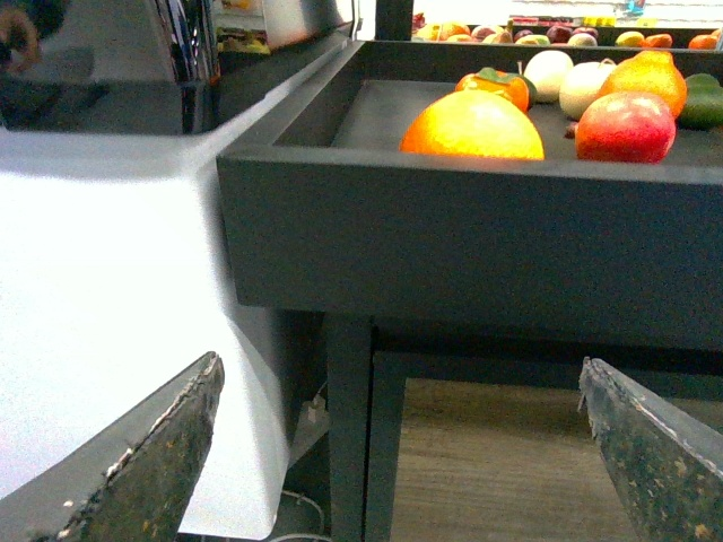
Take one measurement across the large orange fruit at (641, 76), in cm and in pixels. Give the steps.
True size ≈ 7.7 cm
Edges: (615, 69), (686, 88)
Size in the image = √((686 − 615)² + (88 − 69)²) = 73 px
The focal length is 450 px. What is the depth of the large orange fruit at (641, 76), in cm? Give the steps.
Depth = focal length × true size ÷ size in the image = 450 × 7.7 ÷ 73 = 47.5 cm
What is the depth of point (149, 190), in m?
0.210
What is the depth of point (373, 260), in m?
0.223
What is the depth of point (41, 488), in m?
0.061
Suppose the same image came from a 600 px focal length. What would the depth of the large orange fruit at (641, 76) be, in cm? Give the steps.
Depth = focal length × true size ÷ size in the image = 600 × 7.7 ÷ 73 = 63.3 cm
